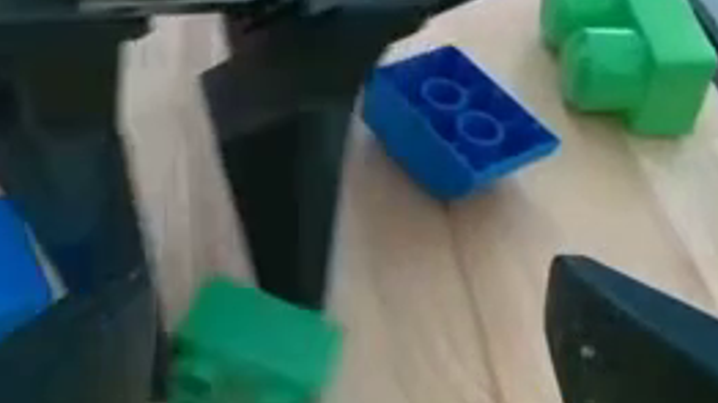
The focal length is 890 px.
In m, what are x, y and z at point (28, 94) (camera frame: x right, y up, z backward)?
(-0.056, 0.018, -0.144)

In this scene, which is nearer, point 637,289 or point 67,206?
point 637,289

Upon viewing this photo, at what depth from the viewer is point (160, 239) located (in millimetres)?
231

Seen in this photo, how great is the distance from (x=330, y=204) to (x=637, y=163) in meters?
0.133

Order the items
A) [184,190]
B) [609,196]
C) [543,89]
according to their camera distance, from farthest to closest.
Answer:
[543,89], [609,196], [184,190]

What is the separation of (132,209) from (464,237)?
115 mm

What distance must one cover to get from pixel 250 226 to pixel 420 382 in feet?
0.182

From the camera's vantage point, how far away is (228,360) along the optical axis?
17.5 cm

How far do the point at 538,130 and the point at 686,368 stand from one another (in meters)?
0.176

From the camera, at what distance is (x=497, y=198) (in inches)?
10.35

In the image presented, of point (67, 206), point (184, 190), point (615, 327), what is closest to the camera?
point (615, 327)

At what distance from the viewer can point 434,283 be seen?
238 mm

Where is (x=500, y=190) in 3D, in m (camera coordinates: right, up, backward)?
(0.040, 0.004, -0.265)

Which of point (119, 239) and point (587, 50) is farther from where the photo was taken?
point (587, 50)

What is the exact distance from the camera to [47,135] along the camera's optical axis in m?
0.148

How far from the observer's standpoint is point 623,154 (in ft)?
0.939

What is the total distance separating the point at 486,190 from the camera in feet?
0.866

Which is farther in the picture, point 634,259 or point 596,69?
point 596,69

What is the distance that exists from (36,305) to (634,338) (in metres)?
0.127

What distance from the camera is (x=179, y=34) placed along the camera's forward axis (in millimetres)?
289

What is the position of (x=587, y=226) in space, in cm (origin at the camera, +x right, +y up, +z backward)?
(6.4, -0.6, -26.2)

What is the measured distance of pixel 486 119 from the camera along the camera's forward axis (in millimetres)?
252

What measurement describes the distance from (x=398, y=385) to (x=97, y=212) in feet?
0.298
